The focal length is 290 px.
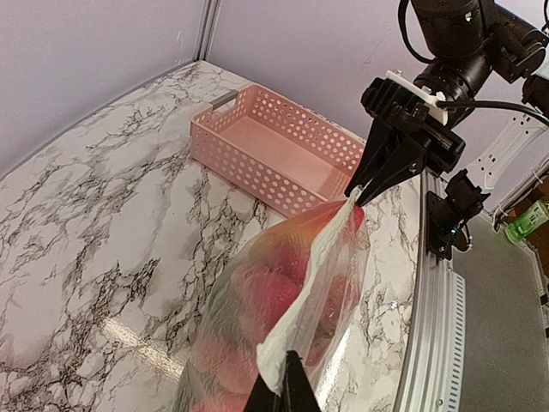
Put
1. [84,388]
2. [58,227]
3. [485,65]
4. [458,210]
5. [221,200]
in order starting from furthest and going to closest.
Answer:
[458,210], [221,200], [58,227], [84,388], [485,65]

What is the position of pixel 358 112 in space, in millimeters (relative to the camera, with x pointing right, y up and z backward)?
(208, 263, -723)

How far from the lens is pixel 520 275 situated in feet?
1.987

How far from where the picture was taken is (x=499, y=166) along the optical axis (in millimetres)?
425

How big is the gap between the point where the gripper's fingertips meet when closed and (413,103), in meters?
0.158

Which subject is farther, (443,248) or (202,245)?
(443,248)

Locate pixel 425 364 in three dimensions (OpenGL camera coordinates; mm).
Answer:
(228, -240, -374)

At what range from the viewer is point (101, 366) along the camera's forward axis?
9.93 inches

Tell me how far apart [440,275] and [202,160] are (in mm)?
497

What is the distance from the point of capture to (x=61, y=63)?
1.189ft

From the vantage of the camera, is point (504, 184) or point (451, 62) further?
point (504, 184)

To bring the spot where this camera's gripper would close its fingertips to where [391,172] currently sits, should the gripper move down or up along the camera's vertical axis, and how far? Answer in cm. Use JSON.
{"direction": "up", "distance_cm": 8.6}

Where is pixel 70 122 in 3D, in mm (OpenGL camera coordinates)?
(-419, 179, -458)

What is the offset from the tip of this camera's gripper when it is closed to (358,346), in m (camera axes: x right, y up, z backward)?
(0.110, -0.136, -0.275)

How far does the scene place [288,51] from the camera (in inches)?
26.95

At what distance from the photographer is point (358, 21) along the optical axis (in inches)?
22.49

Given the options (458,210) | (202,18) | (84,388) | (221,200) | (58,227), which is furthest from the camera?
(202,18)

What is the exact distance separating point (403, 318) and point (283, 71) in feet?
2.169

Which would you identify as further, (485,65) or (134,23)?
(134,23)

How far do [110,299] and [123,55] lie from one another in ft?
1.638

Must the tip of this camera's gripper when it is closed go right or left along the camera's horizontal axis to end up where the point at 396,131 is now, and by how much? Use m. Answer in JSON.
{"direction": "right", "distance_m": 0.103}

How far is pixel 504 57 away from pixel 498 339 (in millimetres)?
544

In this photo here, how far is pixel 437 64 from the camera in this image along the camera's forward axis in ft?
0.724

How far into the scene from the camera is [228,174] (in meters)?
0.470

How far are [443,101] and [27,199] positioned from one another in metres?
0.546

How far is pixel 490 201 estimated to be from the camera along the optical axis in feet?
2.373

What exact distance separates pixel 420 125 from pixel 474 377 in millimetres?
479
